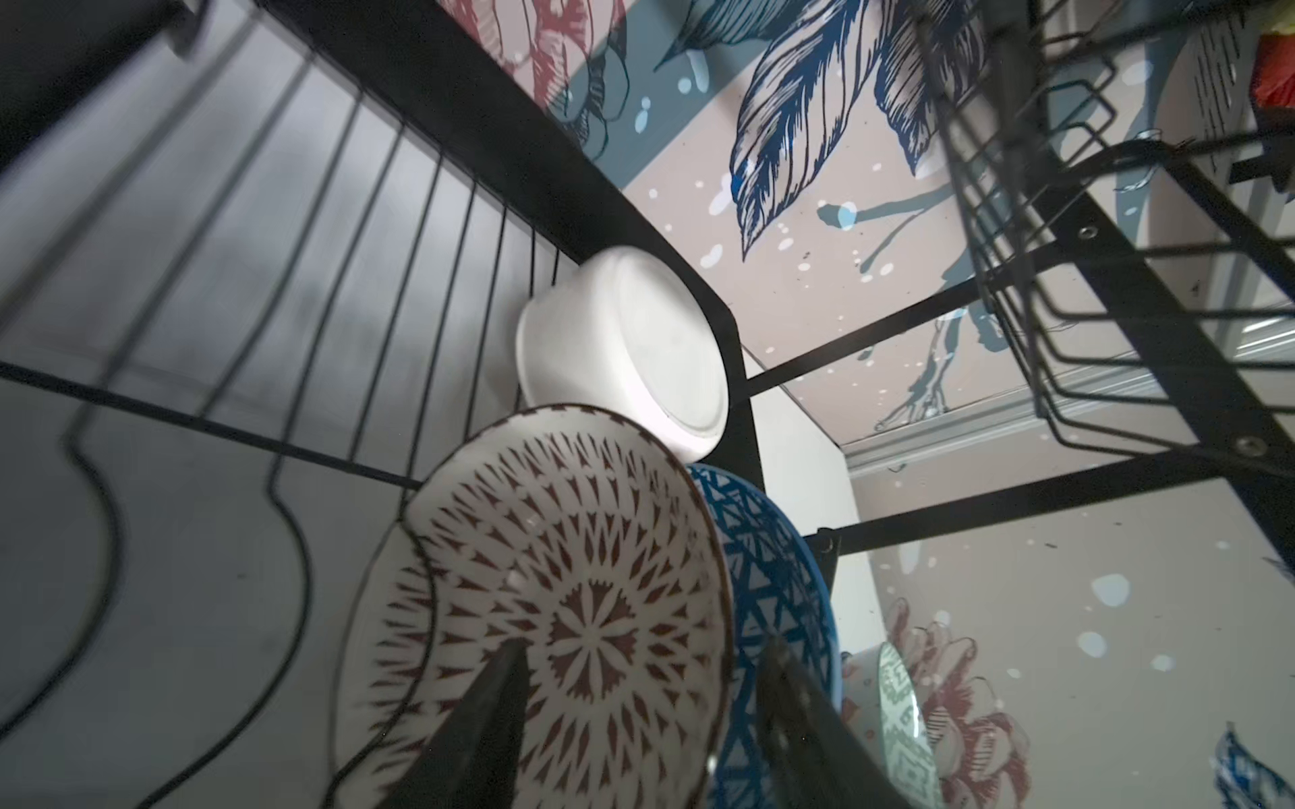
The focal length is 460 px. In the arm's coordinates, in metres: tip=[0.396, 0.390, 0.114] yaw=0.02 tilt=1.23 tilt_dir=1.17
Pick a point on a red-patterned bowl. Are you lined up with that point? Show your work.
Red-patterned bowl: pixel (562, 562)
Going straight down, the gripper lands at: (440, 675)
Gap right in the picture ≈ 0.020 m
Gap up in the picture ≈ 0.031 m
Picture right, in the arm's axes = (cos(yaw), sin(yaw)) = (cos(0.02), sin(0.02)) = (1.000, 0.020)
Picture up, in the arm's axes = (-sin(yaw), cos(yaw)) = (-0.020, 1.000)
Move = gap right × picture right + gap up × picture up = 0.020 × (1.000, 0.020) + 0.031 × (-0.020, 1.000) = (0.019, 0.031) m
Target = tip + move = (0.396, 0.390) + (0.019, 0.031) = (0.415, 0.421) m
Distance to move = √(0.019² + 0.031²) = 0.036 m
Lined up (within 0.02 m)? 0.036 ≥ 0.02, so no
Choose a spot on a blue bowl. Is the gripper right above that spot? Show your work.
Blue bowl: pixel (778, 580)
Going straight down, the gripper lands at: (440, 675)
Gap right in the picture ≈ 0.062 m
Gap up in the picture ≈ 0.024 m
Picture right, in the arm's axes = (cos(yaw), sin(yaw)) = (cos(0.02), sin(0.02)) = (1.000, 0.020)
Picture up, in the arm's axes = (-sin(yaw), cos(yaw)) = (-0.020, 1.000)
Move = gap right × picture right + gap up × picture up = 0.062 × (1.000, 0.020) + 0.024 × (-0.020, 1.000) = (0.062, 0.025) m
Target = tip + move = (0.396, 0.390) + (0.062, 0.025) = (0.458, 0.415) m
Distance to move = √(0.062² + 0.025²) = 0.067 m
Lined up (within 0.02 m)? 0.067 ≥ 0.02, so no
